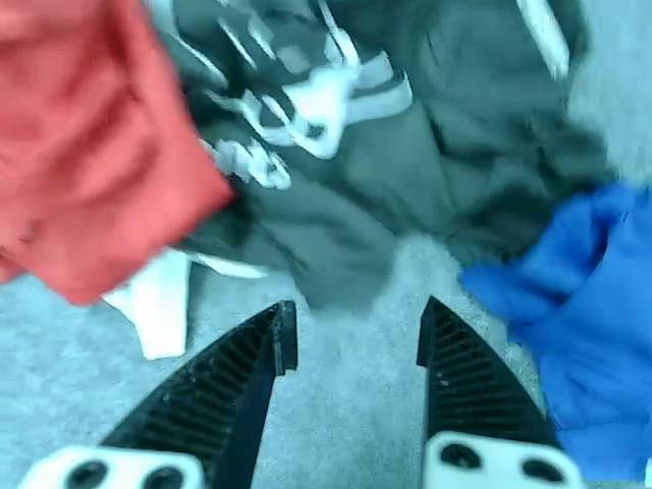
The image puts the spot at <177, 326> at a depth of 27 cm.
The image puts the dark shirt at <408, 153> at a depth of 26 cm.
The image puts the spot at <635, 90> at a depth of 27 cm.
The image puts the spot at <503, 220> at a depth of 27 cm.
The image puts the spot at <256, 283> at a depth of 27 cm.
